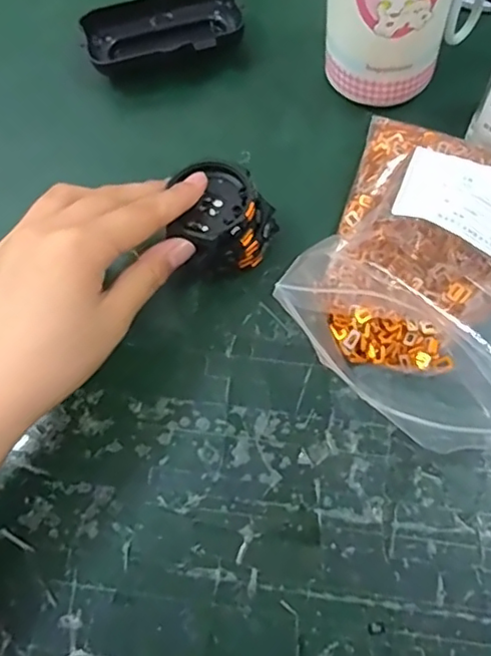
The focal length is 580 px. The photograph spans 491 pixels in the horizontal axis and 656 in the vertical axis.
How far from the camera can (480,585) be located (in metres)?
0.286

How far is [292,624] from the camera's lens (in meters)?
0.289

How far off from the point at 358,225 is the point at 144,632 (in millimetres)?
233

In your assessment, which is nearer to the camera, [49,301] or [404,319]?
[49,301]

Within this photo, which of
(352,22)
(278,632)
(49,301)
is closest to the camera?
(49,301)

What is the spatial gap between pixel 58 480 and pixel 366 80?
29.2 cm

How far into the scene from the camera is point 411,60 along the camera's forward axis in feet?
1.095

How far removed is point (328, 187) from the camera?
35.9cm

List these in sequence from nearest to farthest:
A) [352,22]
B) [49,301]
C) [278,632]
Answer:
[49,301] < [278,632] < [352,22]

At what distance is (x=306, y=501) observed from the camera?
1.000 feet

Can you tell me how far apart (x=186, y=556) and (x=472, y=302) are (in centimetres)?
19.9

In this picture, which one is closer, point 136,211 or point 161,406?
point 136,211

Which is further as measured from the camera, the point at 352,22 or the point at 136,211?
the point at 352,22

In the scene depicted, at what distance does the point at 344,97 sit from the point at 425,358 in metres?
0.188

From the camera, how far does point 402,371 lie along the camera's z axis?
31.6cm

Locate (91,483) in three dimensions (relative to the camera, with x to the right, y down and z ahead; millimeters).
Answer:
(-78, 78, 318)

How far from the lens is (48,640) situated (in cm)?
29.7

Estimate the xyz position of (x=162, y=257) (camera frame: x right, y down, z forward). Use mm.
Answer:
(-42, -37, 300)

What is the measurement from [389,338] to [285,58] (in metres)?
0.225

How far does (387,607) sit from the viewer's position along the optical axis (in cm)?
28.7

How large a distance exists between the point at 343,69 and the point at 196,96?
0.105 m

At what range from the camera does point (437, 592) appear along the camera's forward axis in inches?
11.29

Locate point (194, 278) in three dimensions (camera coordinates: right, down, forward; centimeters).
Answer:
(-2.9, -3.0, 34.6)
